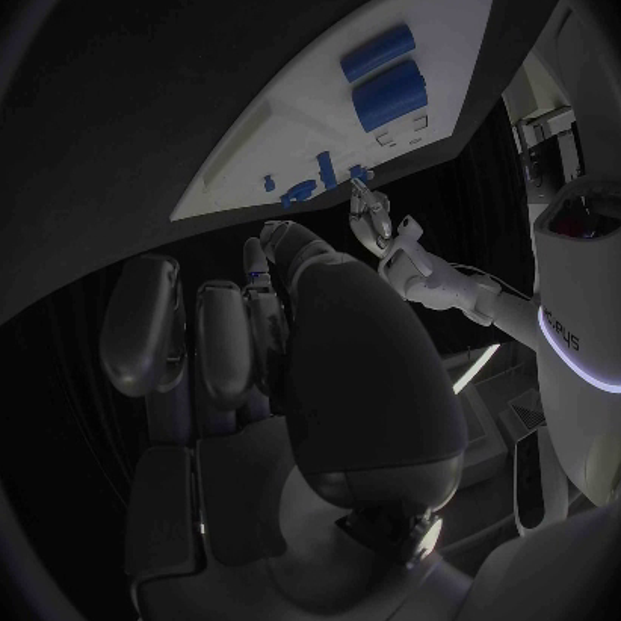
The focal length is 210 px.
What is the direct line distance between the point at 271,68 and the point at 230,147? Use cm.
6.8 cm.
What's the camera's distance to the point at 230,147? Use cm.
13.6 cm.
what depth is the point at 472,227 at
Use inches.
42.1 in.
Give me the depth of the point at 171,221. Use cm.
23.9 cm.
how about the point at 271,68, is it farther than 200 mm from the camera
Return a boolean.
False
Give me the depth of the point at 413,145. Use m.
0.300 m.
